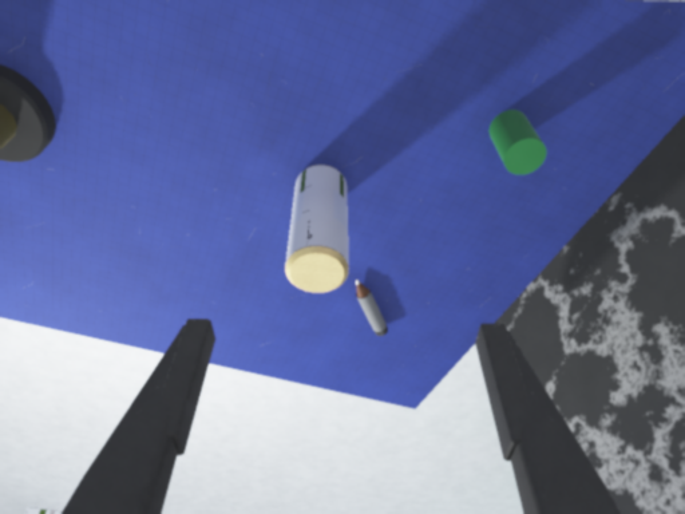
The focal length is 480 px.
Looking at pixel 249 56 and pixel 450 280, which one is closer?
pixel 249 56

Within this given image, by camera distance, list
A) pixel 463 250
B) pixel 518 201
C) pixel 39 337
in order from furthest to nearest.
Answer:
pixel 39 337, pixel 463 250, pixel 518 201

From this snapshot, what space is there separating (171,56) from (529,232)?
1.333 feet

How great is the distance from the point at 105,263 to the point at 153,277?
56mm

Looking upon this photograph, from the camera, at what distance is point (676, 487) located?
582 millimetres

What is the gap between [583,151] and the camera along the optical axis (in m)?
0.48

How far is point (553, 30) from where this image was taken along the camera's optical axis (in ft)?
1.32

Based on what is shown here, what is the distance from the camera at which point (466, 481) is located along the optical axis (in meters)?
2.65

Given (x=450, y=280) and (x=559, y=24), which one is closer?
(x=559, y=24)

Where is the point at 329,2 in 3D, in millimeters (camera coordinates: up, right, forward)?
(205, -10, 388)

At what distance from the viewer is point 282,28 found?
1.316ft

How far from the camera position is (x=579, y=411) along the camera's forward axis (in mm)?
749

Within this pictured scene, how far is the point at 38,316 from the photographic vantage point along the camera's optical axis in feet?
2.08

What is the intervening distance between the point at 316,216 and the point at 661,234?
0.56 meters

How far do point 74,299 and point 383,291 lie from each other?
0.39 meters

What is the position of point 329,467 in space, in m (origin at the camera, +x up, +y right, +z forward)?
(-1.105, -0.067, 2.534)

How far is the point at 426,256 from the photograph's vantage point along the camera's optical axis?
1.864 ft
